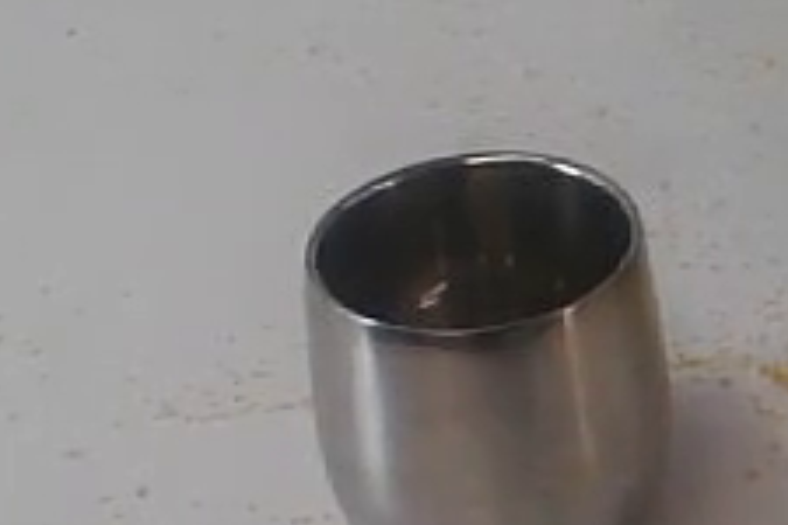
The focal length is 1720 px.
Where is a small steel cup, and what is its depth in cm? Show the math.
Position in the image: (439, 446)
Edge pixels: (317, 405), (663, 348)
Apparent span = sqrt((663 - 317)^2 + (405 - 348)^2) = 351 px
Actual span: about 6.8 cm
Distance from the camera = focal length * actual span / apparent span = 1720 * 6.8 / 351 = 33.3 cm
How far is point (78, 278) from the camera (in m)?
0.481
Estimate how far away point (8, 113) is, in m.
0.570
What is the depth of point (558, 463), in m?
0.322
